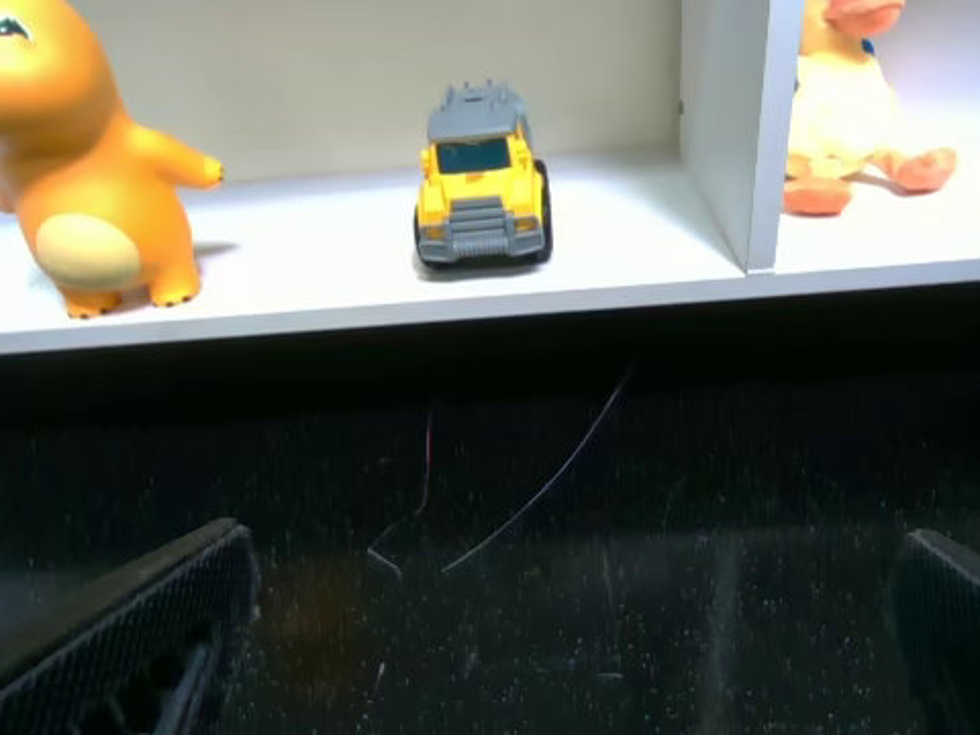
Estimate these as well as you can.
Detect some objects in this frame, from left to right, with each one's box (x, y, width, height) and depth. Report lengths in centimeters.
1. yellow toy truck: [414, 82, 139, 188]; 30.4 cm
2. yellow plush duck: [784, 0, 171, 216]; 33.8 cm

